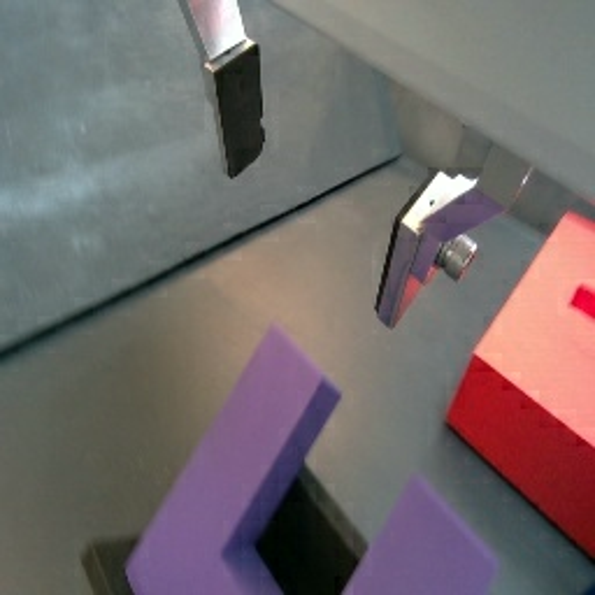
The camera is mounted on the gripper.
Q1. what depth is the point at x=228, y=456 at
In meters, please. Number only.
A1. 0.145

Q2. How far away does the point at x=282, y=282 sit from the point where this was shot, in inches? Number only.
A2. 12.9

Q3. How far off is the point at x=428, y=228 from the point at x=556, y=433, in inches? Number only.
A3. 6.2

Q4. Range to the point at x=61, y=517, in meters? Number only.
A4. 0.187

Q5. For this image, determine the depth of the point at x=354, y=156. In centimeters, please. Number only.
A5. 47.4

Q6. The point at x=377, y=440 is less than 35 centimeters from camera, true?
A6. Yes.

